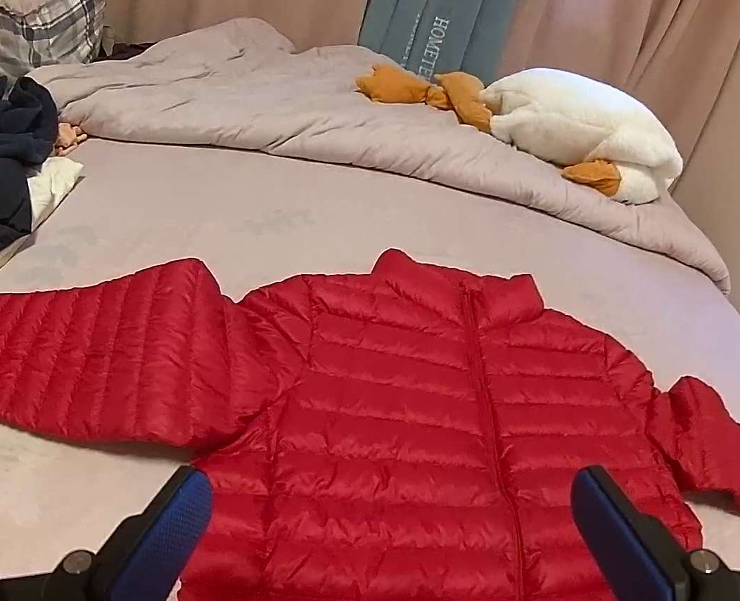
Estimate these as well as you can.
Compare the surface at column 436, row 564 with the surface at column 124, row 299: which one is closer to the camera? surface at column 436, row 564
Depth of the surface at column 198, row 291 from the viewer? Report lengths in centimetres. 31.6
What's farther from the viewpoint: the surface at column 396, row 490 or the surface at column 309, row 31? surface at column 309, row 31
